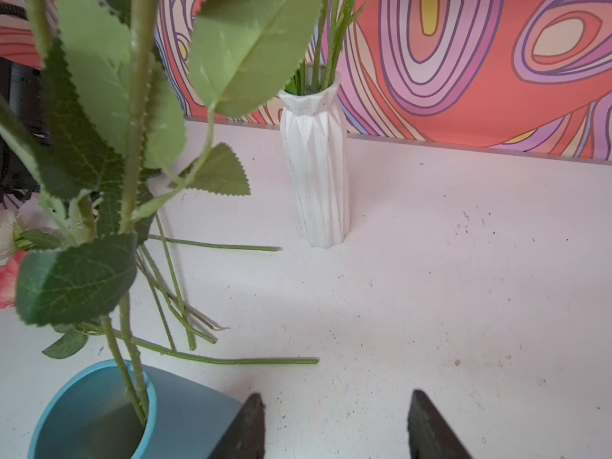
For the white vase at (318, 176), what's the left/right correction for the gripper? Answer: left: 0.023m
Would the white vase at (318, 176) remain out ahead of the end effector after it moves 0.8m forward? Write 1 for yes and 0 for no. Answer: 0
